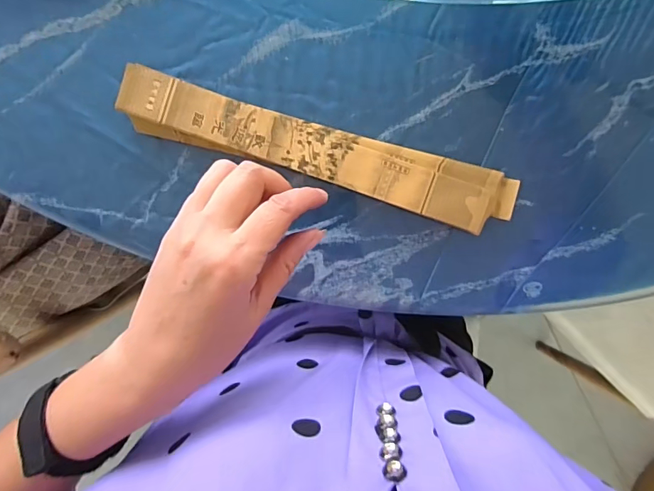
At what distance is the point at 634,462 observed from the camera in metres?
1.12

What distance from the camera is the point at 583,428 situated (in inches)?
43.95

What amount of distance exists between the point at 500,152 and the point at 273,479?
0.879 feet

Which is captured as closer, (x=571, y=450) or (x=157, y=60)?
(x=157, y=60)

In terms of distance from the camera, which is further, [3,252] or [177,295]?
[3,252]

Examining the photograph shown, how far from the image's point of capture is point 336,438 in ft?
0.80

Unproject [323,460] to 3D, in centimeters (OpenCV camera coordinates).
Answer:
(-0.2, 11.3, 22.9)

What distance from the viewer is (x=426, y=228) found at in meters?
0.33

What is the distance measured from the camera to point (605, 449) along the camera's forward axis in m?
1.13

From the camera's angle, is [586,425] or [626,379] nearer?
[626,379]

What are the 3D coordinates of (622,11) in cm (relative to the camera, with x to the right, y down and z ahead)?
(21.9, -17.3, 32.2)

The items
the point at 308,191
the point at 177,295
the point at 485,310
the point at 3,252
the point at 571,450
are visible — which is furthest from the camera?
the point at 571,450

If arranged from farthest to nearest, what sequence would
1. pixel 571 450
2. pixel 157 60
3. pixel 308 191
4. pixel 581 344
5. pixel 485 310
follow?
pixel 571 450 → pixel 581 344 → pixel 485 310 → pixel 157 60 → pixel 308 191

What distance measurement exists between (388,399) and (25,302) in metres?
0.47

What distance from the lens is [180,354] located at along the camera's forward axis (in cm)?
22.5

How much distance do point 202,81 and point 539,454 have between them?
0.31 meters

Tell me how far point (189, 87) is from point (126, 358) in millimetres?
180

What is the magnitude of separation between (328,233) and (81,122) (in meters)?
0.19

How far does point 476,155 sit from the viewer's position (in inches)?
12.85

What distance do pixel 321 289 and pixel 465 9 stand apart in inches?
9.10

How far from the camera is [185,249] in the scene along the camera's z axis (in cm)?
22.0

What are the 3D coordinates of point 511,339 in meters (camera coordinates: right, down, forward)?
(0.483, 0.245, 1.140)

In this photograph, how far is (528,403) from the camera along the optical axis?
112.6cm
